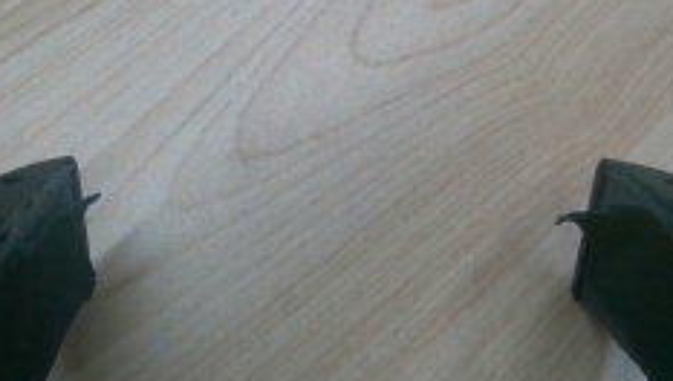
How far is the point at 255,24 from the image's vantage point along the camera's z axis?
0.135 meters

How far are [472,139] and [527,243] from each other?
2.3cm

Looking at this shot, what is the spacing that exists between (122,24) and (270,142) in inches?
1.67

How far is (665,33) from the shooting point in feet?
0.469

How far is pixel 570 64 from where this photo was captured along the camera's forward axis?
0.138 metres

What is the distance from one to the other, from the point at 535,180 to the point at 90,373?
9.1 cm

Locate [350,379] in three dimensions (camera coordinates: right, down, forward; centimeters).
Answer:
(0.2, 3.3, 10.9)

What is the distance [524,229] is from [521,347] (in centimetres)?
2.3

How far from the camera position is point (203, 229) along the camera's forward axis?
11.7 cm

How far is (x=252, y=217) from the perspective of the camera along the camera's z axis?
11.8cm

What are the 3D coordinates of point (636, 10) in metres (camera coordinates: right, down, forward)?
(0.066, -0.040, 0.145)

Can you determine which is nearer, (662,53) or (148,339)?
(148,339)

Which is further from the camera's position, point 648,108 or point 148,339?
point 648,108

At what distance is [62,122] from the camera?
0.121 metres

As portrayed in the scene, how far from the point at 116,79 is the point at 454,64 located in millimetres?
71

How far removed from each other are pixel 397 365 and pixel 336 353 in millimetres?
11

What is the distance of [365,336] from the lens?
11.2cm

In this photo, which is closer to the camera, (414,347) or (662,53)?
(414,347)

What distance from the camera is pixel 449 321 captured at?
4.50 inches

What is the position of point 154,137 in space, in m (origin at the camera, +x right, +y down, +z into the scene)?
(-0.036, -0.011, 0.123)

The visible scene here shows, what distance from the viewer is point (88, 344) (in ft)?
0.349
